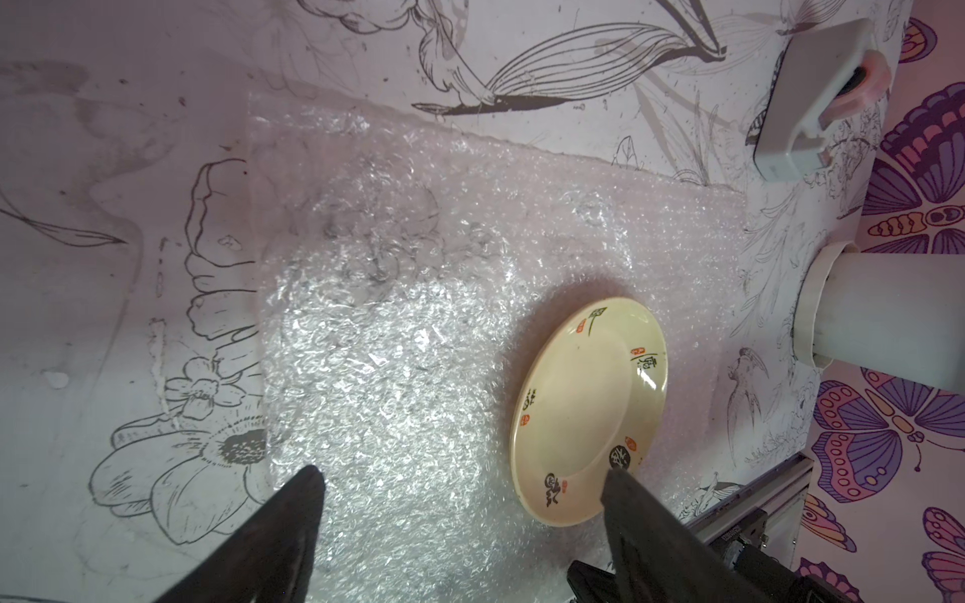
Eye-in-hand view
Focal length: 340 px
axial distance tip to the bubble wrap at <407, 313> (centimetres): 9
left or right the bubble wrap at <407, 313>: left
